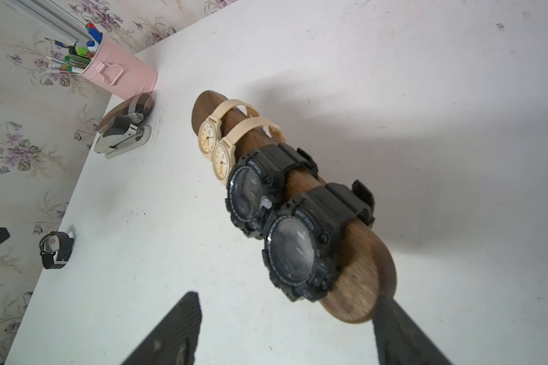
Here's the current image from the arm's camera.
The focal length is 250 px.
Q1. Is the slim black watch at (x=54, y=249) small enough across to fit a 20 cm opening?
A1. Yes

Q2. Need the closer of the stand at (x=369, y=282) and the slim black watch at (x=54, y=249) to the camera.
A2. stand

